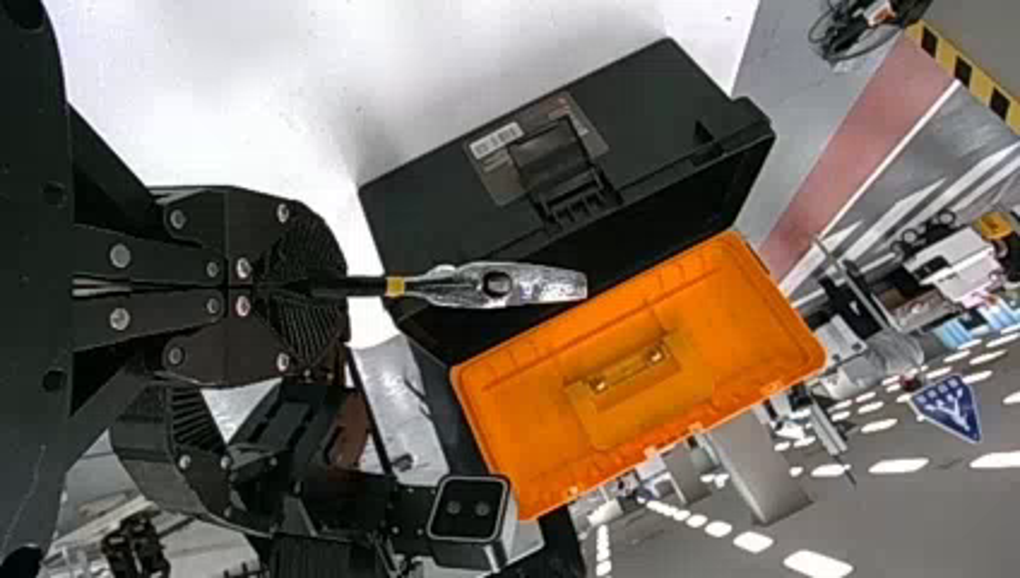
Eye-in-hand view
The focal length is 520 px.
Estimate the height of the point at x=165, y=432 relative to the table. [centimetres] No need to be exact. 24
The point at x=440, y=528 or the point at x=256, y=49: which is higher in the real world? point at x=440, y=528
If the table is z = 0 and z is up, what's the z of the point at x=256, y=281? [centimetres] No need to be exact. 24
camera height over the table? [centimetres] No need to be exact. 32
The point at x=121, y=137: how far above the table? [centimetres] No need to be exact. 0
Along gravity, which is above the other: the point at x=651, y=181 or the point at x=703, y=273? point at x=703, y=273
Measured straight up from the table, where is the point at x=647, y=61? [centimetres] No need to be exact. 2
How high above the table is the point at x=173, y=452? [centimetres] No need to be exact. 24
